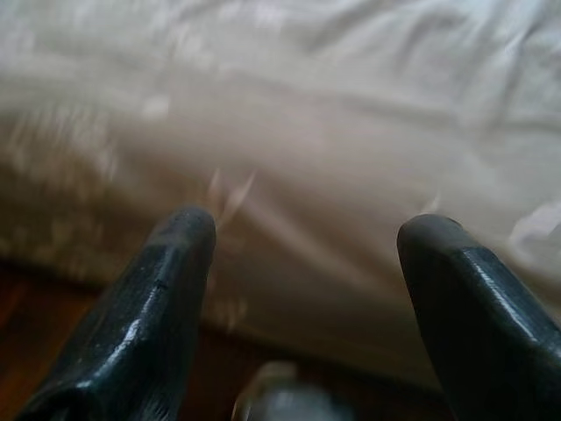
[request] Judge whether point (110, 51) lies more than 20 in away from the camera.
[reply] Nope
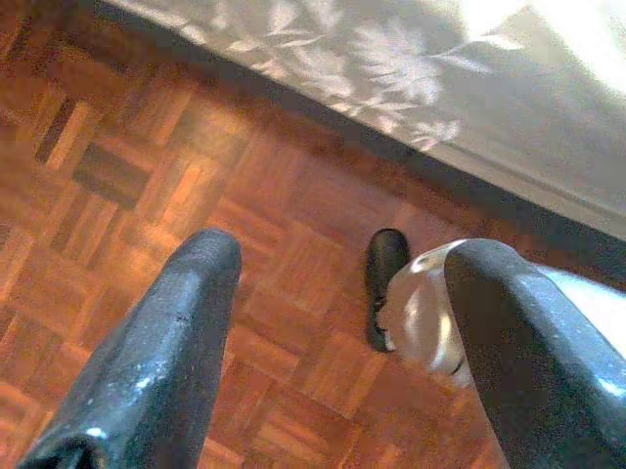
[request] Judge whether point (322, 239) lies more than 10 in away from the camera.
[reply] Yep
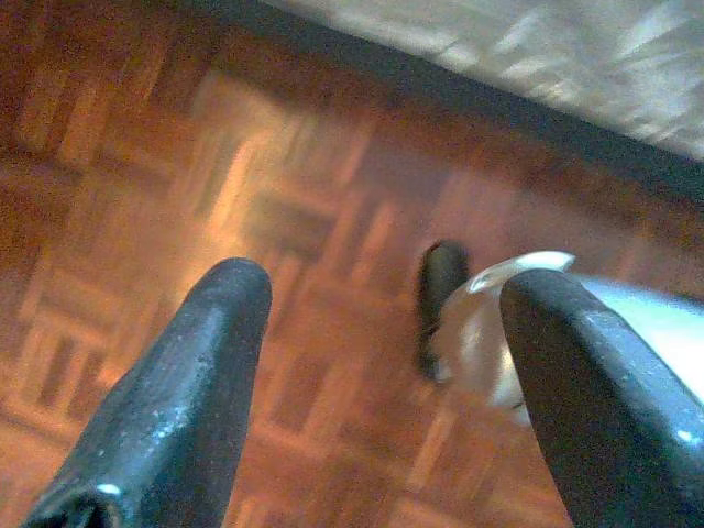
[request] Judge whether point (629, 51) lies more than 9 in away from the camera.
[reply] Yep
